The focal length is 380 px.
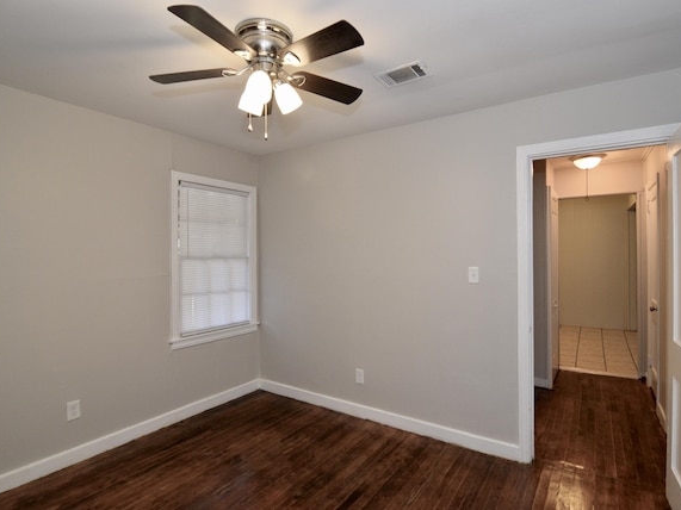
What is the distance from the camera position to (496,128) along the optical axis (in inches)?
106

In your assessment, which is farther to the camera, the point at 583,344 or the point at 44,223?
the point at 583,344

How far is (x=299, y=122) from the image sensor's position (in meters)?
3.10

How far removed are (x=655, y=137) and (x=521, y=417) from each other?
6.52 ft

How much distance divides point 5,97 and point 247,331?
8.74 feet

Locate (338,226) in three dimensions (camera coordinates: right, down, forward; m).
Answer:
(-0.02, -0.26, 3.56)

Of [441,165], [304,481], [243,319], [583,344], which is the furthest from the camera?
[583,344]

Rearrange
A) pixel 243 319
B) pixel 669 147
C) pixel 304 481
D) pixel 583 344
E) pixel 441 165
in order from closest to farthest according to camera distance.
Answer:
pixel 669 147 → pixel 304 481 → pixel 441 165 → pixel 243 319 → pixel 583 344

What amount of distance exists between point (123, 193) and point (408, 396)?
112 inches

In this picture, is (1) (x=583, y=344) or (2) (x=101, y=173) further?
(1) (x=583, y=344)

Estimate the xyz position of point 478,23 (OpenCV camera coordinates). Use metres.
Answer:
(0.65, -1.08, 1.73)

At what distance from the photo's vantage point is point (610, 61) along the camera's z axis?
2060mm

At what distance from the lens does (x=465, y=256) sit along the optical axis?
2831 millimetres

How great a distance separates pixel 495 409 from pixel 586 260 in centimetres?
561

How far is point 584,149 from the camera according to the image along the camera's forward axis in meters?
2.39

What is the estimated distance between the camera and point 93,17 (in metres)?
1.72

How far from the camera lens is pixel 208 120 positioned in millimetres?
3078

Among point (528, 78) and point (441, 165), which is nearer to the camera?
point (528, 78)

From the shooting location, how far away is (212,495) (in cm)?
236

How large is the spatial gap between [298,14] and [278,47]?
0.53ft

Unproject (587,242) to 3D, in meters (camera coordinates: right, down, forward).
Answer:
(4.67, -0.24, 6.95)

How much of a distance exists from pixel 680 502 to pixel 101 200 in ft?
13.4

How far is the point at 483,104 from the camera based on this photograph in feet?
8.80
